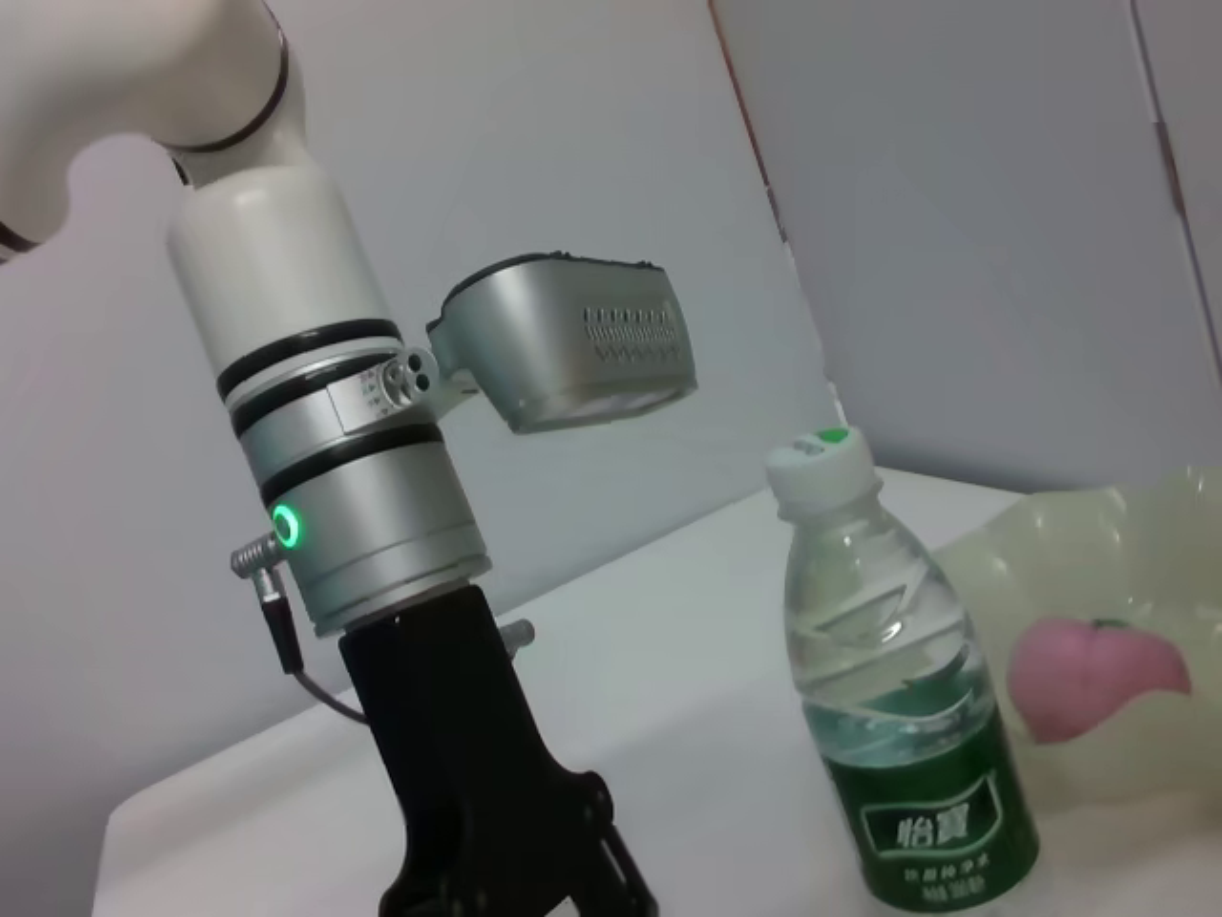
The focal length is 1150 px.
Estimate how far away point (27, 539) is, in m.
0.78
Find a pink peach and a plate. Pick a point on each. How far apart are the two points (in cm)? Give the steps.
Pink peach: at (1093, 673), depth: about 43.9 cm
Plate: at (1146, 556), depth: about 54.2 cm
Gap in the image plane: about 7.5 cm
Depth gap = 54.2 - 43.9 = 10.3 cm
Distance = sqrt(gap in the image plane^2 + depth gap^2) = sqrt(7.5^2 + 10.3^2) = 12.7 cm
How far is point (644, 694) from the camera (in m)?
0.66
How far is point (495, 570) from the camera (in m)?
0.89
